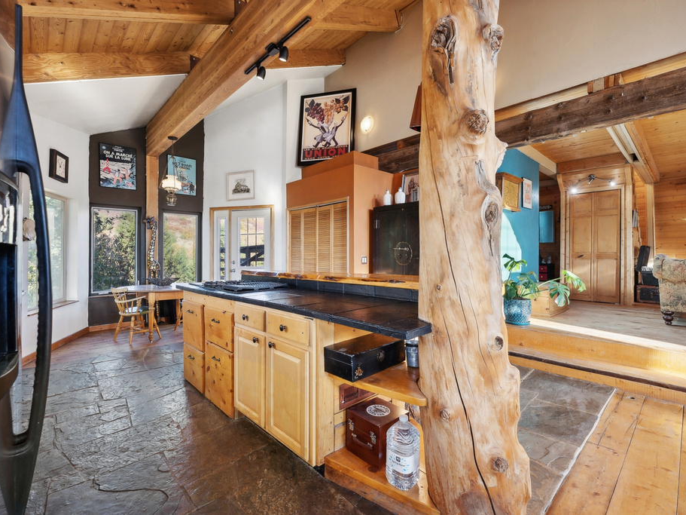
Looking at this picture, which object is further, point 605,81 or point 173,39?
point 173,39

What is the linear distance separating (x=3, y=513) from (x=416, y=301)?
183cm

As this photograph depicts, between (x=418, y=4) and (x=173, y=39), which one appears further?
(x=418, y=4)

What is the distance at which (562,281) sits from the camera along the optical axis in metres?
6.03

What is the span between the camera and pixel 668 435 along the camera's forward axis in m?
2.15

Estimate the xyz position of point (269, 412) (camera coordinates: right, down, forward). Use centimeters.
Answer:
(-46, 98, 212)

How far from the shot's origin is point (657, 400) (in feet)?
8.79

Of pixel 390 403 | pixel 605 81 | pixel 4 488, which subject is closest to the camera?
pixel 4 488

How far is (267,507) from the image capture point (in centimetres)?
164

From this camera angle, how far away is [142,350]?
4.31 meters

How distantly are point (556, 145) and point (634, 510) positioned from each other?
595 cm

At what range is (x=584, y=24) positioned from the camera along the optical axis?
323cm

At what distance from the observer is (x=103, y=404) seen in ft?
9.17

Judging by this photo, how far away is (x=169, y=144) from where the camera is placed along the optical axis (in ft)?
18.0

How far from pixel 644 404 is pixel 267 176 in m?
5.70

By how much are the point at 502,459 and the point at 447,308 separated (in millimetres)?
640

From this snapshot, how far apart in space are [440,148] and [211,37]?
418cm

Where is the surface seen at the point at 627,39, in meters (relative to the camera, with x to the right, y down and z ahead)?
(2.62, -2.00, 2.98)

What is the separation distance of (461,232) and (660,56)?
123 inches

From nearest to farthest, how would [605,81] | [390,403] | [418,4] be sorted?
[390,403] → [605,81] → [418,4]

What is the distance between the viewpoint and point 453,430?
1.39 metres

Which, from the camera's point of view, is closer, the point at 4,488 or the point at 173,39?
the point at 4,488

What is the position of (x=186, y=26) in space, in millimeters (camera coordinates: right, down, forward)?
(-1788, -2648, 3869)
